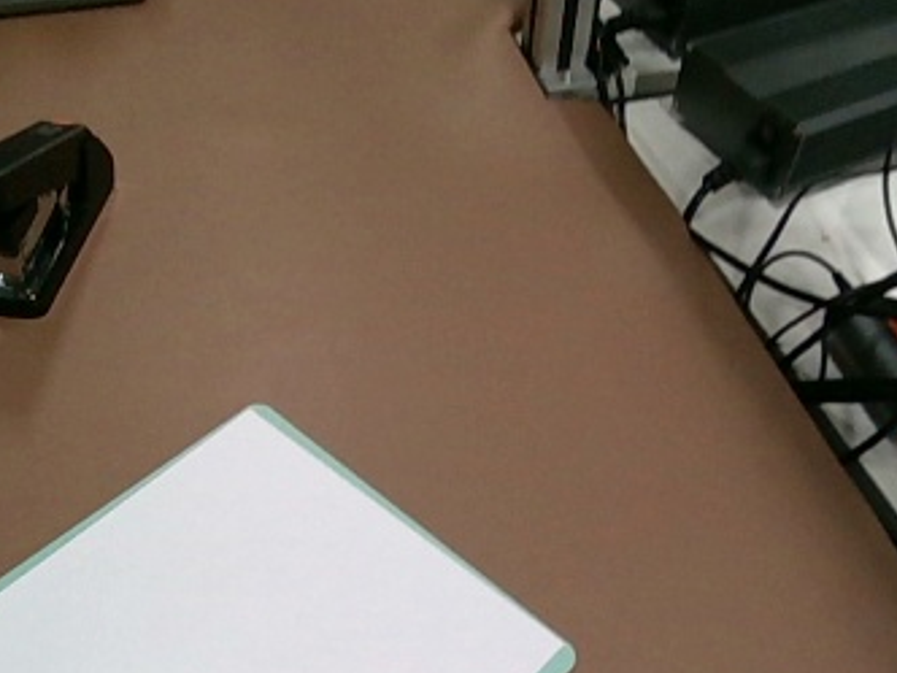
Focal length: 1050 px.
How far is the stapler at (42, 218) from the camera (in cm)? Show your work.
Actual span ≈ 8.5 cm
Edge pixels: (15, 132), (62, 281)
Span in the image = √((62 − 15)² + (281 − 132)²) = 156 px
Distance = focal length × actual span / span in the image = 1050 × 8.5 / 156 = 57.2 cm
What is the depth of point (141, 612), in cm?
47.8
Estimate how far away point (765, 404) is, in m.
0.575
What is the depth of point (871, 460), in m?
0.563
